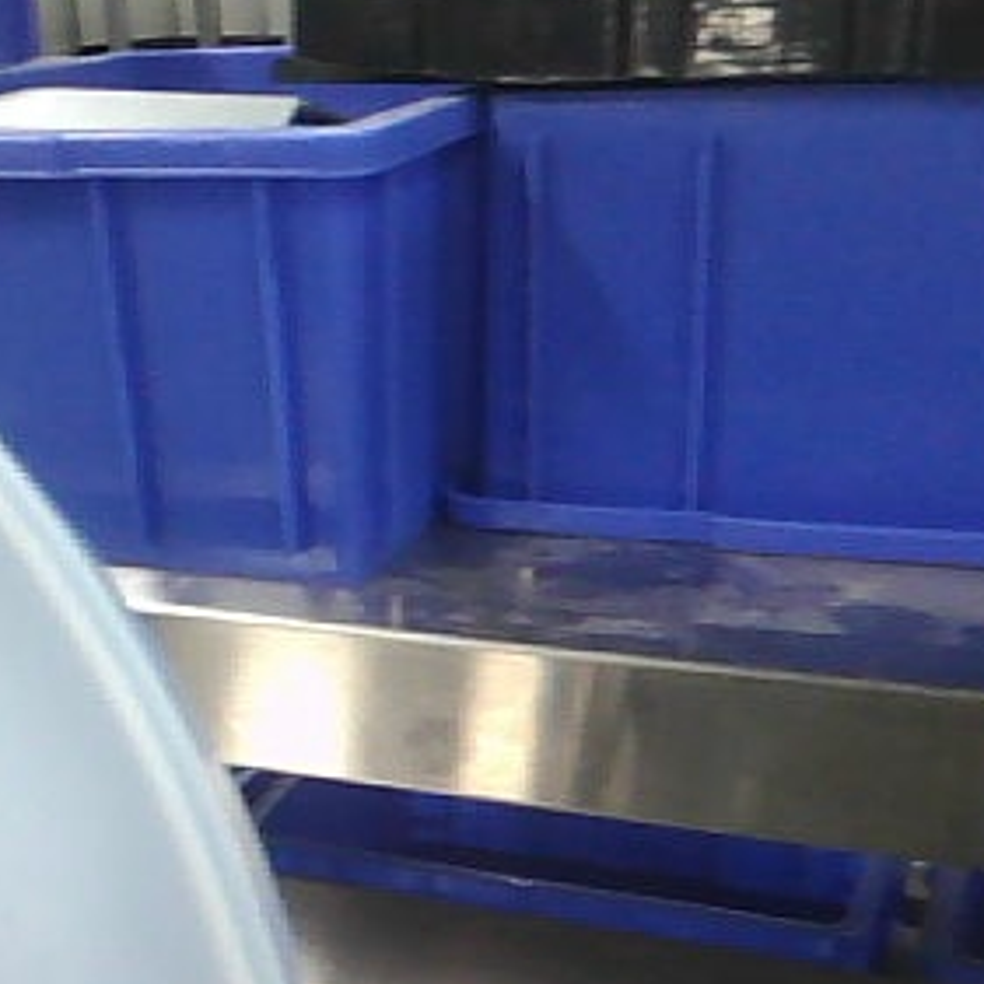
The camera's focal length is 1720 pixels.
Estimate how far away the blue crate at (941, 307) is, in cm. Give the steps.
Real size ~ 16.8 cm
Opposite edges: (927, 557), (954, 89)
Size in the image = sqrt((954 - 927)**2 + (557 - 89)**2) = 469 px
Distance from the camera = focal length * real size / size in the image = 1720 * 16.8 / 469 = 61.6 cm
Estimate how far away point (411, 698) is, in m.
0.60
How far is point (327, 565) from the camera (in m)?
0.67
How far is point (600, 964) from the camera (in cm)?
58.6
